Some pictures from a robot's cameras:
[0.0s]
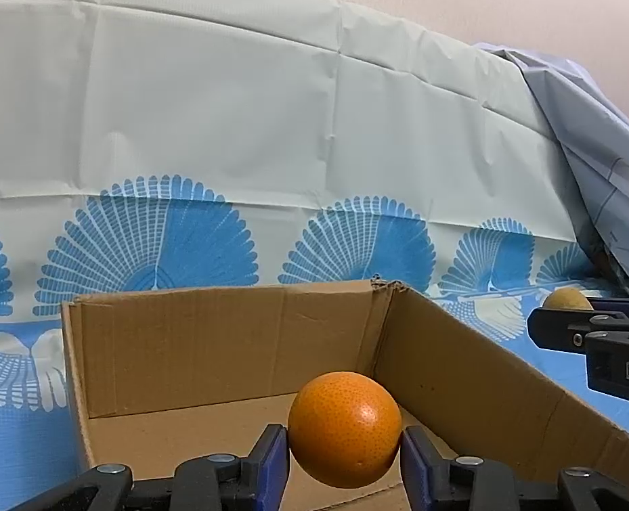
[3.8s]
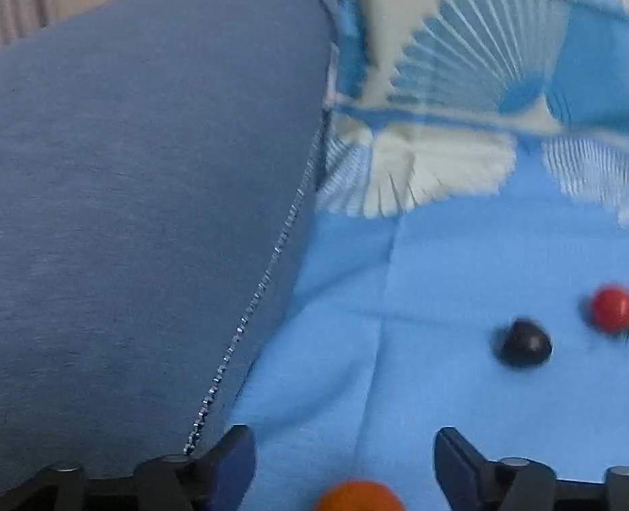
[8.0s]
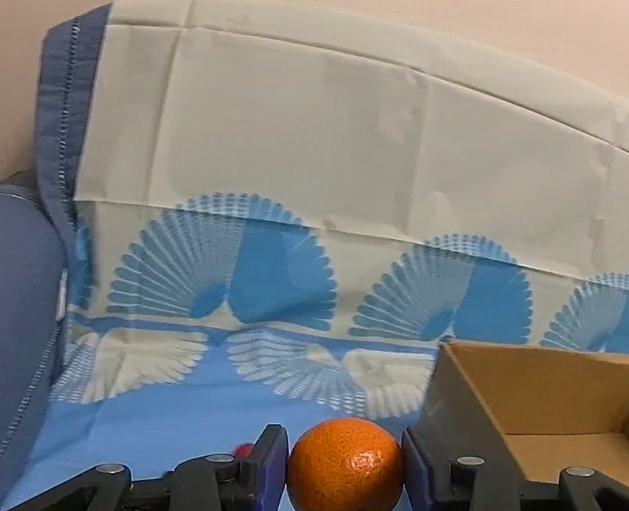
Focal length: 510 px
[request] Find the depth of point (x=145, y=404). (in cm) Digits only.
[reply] 46.7
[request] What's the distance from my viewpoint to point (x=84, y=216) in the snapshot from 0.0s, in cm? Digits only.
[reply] 50.5
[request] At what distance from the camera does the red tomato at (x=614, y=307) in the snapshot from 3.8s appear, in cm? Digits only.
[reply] 26.9
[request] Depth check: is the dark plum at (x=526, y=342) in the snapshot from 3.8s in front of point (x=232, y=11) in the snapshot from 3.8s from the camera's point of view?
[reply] Yes.
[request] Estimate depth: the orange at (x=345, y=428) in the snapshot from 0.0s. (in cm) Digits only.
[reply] 13.9
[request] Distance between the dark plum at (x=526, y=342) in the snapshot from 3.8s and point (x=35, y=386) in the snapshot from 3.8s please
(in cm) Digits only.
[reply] 23.3
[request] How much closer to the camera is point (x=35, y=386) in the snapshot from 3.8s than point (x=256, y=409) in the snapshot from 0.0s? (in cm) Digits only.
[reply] 30.4
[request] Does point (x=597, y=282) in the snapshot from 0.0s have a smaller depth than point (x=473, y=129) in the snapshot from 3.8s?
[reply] No.
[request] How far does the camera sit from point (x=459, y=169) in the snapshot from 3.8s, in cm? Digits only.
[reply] 42.5
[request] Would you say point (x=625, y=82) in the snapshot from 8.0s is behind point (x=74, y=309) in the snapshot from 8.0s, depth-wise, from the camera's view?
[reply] Yes.
